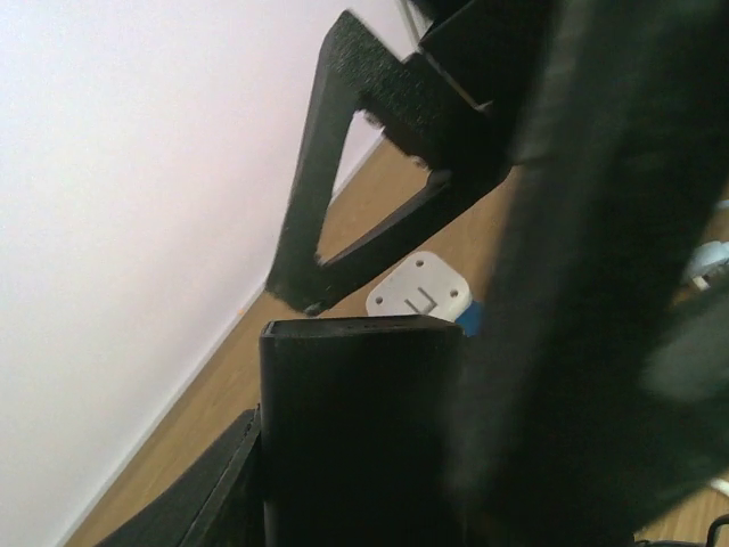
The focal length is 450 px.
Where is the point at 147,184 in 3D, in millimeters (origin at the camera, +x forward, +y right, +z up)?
(469, -227, 100)

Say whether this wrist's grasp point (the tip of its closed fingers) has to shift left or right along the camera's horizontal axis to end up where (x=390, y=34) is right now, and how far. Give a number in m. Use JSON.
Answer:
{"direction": "right", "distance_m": 0.042}

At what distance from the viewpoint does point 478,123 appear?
5.14 inches

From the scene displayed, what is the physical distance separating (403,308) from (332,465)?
24.1 cm

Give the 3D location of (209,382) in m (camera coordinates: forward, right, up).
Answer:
(0.517, -0.178, -0.121)

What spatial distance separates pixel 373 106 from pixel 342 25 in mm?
21

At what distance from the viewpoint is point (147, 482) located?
462mm

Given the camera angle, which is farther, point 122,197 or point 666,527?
point 122,197

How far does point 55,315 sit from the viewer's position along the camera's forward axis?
431mm

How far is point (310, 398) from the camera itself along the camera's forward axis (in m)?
0.071

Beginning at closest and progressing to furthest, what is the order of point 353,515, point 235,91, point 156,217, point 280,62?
point 353,515, point 156,217, point 235,91, point 280,62

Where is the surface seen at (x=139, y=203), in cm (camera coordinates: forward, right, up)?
(46.7, -23.4, 7.9)

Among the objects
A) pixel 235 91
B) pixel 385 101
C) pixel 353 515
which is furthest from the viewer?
pixel 235 91

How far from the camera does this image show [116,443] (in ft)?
1.662

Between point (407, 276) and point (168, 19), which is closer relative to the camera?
point (407, 276)

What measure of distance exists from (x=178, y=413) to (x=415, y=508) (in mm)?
501

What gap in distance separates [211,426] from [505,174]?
437 millimetres

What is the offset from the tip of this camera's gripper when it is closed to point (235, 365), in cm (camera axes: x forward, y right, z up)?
(42.0, -14.8, -6.6)

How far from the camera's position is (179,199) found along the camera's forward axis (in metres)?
0.498

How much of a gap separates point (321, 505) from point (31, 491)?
1.760 ft

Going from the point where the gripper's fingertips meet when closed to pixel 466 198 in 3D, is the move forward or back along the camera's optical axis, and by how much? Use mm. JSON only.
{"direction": "forward", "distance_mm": 36}

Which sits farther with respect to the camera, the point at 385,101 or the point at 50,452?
the point at 50,452

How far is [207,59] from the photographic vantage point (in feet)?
1.595

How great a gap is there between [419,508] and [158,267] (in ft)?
1.609

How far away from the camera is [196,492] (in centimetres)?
6.0

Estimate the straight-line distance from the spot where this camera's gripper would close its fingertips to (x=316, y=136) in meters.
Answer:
0.073

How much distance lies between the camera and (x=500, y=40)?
115mm
